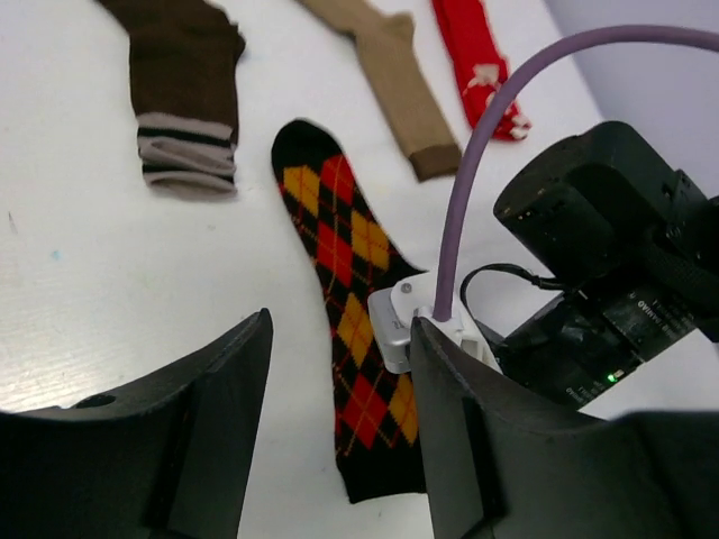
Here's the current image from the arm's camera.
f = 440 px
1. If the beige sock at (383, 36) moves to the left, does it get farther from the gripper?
nope
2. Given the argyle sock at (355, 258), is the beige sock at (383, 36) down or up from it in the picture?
up
